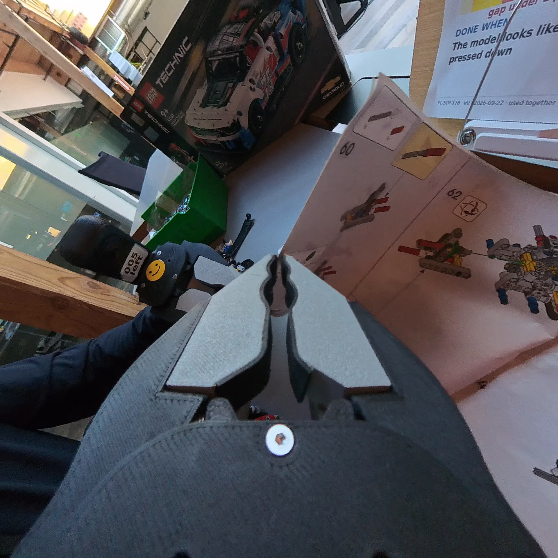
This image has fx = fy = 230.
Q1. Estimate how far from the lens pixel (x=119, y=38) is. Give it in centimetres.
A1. 472.0 cm

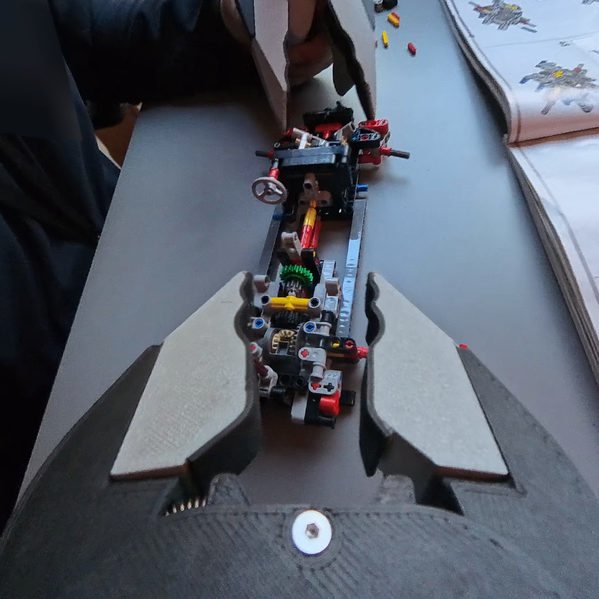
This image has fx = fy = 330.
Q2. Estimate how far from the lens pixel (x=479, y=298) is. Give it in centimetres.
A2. 19.9 cm

